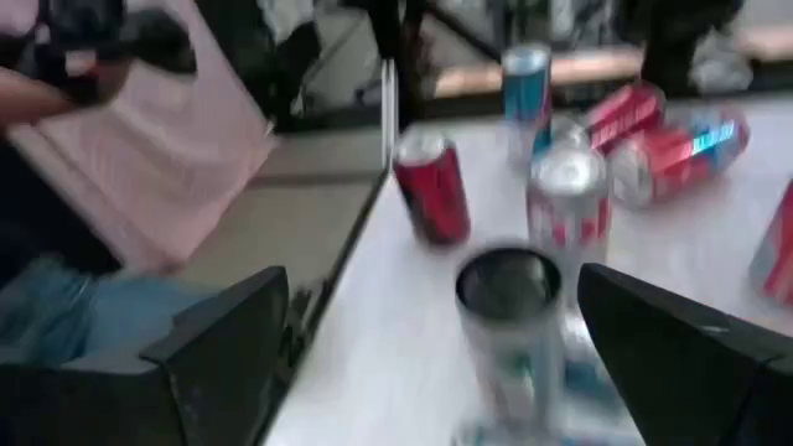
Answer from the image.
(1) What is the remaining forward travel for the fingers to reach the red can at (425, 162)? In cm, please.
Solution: 26.4 cm
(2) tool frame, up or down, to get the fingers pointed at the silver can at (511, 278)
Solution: down
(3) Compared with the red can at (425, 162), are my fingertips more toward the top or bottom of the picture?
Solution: bottom
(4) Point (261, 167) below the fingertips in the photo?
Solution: no
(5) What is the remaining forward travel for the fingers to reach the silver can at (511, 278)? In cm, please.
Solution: 9.4 cm
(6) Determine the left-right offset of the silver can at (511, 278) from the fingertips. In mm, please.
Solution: 50 mm to the right
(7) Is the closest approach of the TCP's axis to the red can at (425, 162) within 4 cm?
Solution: yes
